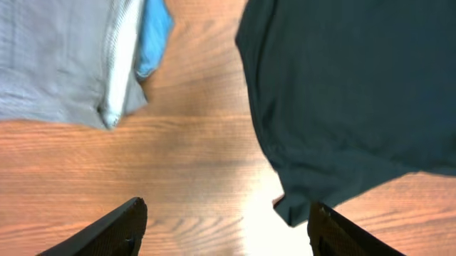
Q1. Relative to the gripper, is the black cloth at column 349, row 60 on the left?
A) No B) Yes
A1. A) No

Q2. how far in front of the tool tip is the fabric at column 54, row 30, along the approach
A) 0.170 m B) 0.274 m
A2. A) 0.170 m

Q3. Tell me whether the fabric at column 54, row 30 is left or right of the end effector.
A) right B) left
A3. B) left

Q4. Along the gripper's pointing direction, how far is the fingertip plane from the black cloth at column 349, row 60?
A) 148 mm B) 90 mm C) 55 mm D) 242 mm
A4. D) 242 mm

